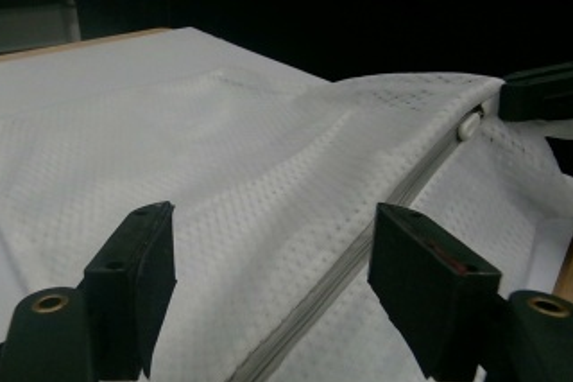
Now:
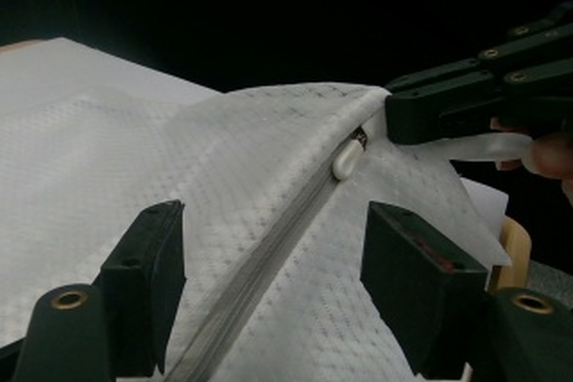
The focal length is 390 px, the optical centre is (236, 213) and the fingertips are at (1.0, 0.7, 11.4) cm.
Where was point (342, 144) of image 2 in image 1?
[465, 116]
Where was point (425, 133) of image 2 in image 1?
[529, 112]
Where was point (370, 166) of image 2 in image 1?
[483, 135]
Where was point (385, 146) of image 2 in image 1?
[496, 121]
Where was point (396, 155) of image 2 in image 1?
[504, 128]
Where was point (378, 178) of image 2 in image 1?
[487, 145]
